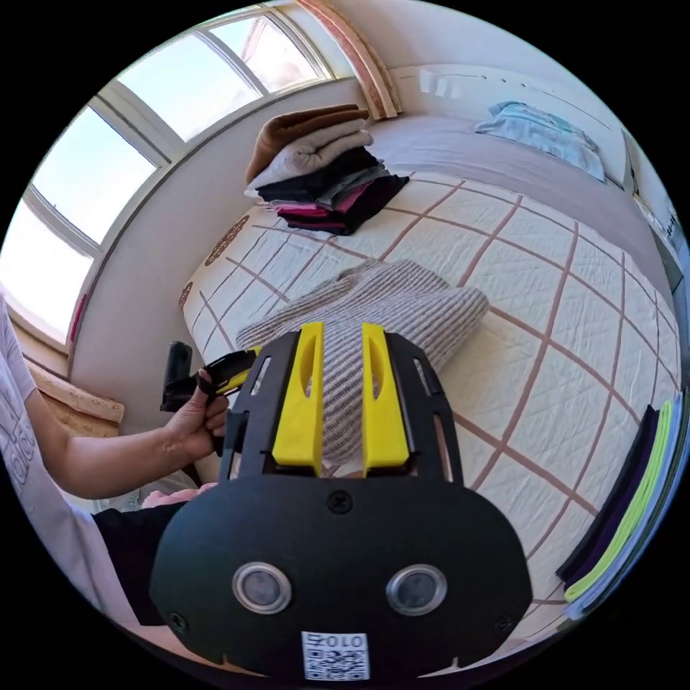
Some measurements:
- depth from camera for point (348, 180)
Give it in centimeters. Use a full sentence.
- Point (348, 180) lies at roughly 39.5 cm from the camera.
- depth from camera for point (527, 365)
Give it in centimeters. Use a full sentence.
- Point (527, 365) lies at roughly 22.7 cm from the camera.
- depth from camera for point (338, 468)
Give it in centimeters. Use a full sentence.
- Point (338, 468) lies at roughly 27.9 cm from the camera.
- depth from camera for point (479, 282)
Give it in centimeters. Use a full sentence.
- Point (479, 282) lies at roughly 30.6 cm from the camera.
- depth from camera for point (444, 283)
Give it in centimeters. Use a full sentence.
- Point (444, 283) lies at roughly 30.4 cm from the camera.
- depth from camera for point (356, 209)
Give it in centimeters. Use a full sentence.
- Point (356, 209) lies at roughly 43.8 cm from the camera.
